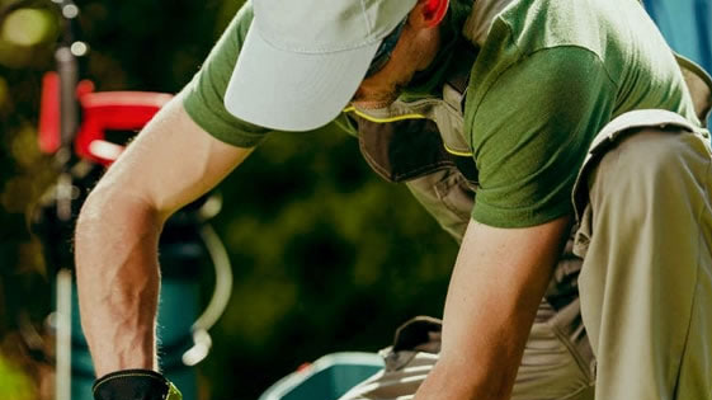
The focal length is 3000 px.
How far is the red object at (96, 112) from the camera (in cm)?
866.4
